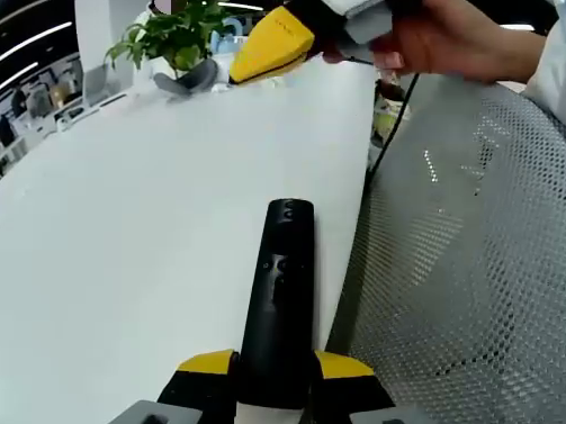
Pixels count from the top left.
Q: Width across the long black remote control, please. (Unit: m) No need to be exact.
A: Around 0.03 metres across.
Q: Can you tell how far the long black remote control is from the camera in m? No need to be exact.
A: The long black remote control sits about 0.10 metres away.
